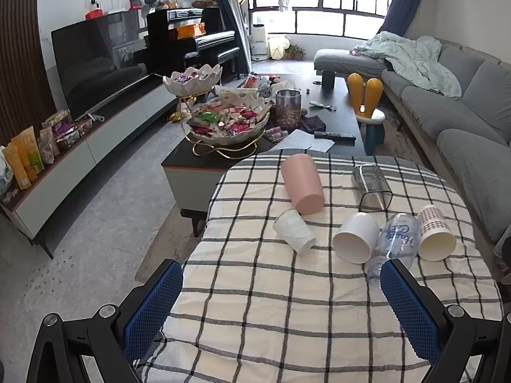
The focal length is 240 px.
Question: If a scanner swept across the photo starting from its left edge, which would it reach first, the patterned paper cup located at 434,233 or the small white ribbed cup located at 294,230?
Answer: the small white ribbed cup

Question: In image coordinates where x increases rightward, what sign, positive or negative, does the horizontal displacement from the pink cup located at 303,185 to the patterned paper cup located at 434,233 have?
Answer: positive

